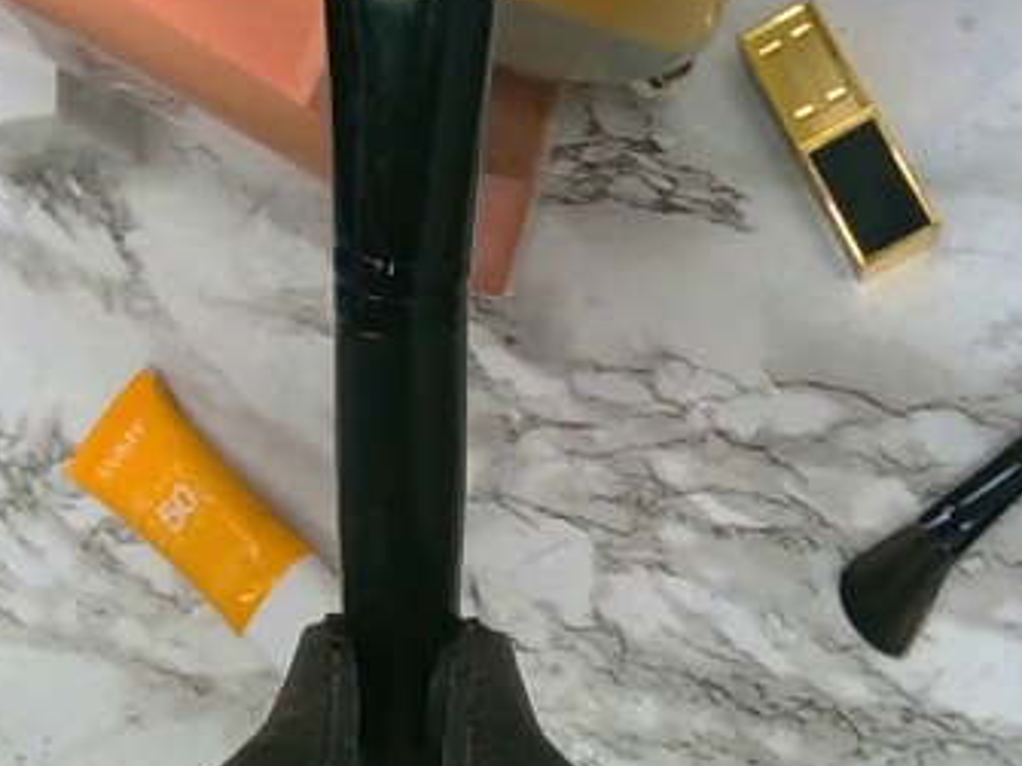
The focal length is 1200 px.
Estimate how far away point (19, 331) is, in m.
0.420
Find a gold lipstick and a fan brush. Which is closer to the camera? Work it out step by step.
Gold lipstick: pixel (840, 126), depth: about 32.4 cm
Fan brush: pixel (407, 126), depth: about 10.9 cm
Compare the depths: 10.9 < 32.4
Answer: fan brush
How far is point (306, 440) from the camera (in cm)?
38.8
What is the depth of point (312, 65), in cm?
17.0
